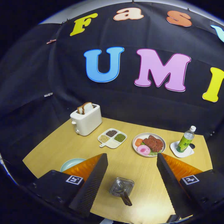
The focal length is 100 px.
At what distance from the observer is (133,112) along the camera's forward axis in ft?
2.489

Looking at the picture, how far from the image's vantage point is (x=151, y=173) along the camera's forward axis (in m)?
0.368

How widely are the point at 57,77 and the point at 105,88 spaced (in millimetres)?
603

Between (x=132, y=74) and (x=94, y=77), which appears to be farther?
(x=94, y=77)

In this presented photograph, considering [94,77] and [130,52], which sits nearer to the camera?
[130,52]

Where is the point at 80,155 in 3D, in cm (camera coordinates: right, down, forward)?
(-19.6, 28.1, 51.9)

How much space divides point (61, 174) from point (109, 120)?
0.797 metres

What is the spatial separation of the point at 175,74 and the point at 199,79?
179 millimetres

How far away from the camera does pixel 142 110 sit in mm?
724

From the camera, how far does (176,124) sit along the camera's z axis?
2.200ft

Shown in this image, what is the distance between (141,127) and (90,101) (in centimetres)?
48.8

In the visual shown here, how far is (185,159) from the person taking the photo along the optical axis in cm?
39.2

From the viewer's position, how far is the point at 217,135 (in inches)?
21.39

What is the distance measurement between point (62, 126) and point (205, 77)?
1166mm

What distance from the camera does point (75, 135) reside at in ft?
2.268

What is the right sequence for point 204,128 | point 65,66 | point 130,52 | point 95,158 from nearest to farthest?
point 95,158
point 130,52
point 204,128
point 65,66

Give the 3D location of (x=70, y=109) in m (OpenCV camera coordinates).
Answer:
(-0.464, -0.040, 1.067)

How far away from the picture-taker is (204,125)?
583mm

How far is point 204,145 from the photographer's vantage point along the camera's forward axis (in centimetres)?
44.6

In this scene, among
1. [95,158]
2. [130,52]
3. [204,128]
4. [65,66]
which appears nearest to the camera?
[95,158]

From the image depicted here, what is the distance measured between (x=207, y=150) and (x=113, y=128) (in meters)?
0.702

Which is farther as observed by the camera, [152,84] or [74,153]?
[152,84]

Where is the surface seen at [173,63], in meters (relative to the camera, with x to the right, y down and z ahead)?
(0.342, -0.344, 0.460)
